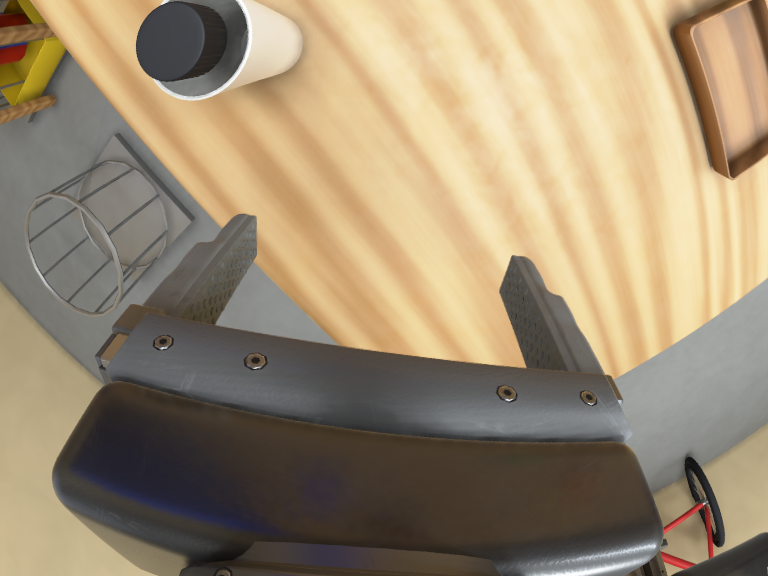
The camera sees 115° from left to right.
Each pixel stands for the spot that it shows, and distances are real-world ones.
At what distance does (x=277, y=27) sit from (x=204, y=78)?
0.052 meters

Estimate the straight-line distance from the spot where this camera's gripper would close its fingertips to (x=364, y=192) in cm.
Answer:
16.8

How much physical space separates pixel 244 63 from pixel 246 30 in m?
0.132

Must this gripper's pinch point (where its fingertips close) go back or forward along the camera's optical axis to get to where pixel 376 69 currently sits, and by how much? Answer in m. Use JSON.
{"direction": "forward", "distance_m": 0.096}

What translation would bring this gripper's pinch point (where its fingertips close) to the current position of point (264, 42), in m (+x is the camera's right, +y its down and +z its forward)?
(-0.060, -0.109, -0.004)

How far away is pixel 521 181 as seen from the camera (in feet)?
1.004

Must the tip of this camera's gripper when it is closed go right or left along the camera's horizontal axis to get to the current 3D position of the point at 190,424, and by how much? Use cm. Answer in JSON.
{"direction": "left", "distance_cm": 3.1}

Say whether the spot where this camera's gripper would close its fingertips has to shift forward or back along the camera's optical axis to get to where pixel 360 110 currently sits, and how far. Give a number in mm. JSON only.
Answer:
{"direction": "forward", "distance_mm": 115}

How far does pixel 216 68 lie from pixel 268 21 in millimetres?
63

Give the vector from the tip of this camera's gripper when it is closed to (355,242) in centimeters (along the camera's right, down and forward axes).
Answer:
(-2.5, -2.6, 18.0)

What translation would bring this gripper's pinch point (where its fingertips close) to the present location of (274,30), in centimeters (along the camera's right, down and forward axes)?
(-6.0, -12.7, 0.8)

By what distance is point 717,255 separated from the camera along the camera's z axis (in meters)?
0.334

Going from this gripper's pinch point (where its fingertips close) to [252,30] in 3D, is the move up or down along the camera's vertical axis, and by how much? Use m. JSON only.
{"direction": "up", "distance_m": 0.102}

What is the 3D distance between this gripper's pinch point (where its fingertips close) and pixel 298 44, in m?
0.185

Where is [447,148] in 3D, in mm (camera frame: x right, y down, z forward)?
(52, -113, 293)

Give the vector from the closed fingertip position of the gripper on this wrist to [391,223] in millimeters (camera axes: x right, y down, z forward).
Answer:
(7, -42, 169)

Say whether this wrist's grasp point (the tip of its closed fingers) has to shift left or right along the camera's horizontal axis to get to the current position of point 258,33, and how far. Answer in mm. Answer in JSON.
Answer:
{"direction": "left", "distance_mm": 59}

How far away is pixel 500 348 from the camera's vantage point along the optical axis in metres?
0.413

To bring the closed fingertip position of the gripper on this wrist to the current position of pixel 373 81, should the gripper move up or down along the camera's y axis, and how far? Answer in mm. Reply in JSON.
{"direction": "up", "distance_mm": 144}

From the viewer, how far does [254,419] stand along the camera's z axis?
2.31 inches
